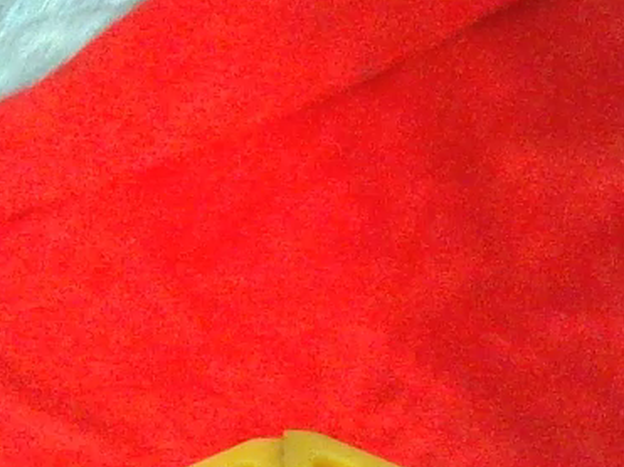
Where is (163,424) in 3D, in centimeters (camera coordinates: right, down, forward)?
(-4.3, 5.5, 18.9)

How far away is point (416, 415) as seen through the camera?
0.515 feet

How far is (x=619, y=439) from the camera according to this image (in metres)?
0.138

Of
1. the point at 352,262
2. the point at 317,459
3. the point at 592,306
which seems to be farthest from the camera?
the point at 352,262

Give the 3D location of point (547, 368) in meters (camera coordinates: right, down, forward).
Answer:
(0.050, 0.029, 0.143)

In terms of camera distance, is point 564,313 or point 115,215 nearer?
point 564,313

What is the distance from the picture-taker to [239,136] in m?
0.167

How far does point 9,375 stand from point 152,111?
106 mm

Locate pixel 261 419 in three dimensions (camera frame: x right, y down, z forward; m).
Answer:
(-0.014, 0.049, 0.175)

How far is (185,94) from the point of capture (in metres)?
0.174

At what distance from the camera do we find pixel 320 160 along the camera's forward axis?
0.524 feet

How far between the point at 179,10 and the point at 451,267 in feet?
0.323

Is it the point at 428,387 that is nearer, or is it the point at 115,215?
the point at 428,387

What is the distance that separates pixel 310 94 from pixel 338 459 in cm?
9.8

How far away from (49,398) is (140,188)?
80mm

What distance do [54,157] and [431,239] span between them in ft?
0.389

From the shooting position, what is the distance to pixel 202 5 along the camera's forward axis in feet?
0.559

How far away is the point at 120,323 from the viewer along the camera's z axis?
0.192 m

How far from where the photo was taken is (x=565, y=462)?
0.143 meters

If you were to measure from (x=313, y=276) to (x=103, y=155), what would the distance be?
7.3 cm

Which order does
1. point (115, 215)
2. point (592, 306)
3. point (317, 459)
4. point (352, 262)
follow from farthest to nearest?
point (115, 215) → point (352, 262) → point (592, 306) → point (317, 459)

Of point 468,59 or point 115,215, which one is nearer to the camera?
point 468,59

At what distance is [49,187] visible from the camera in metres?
0.199
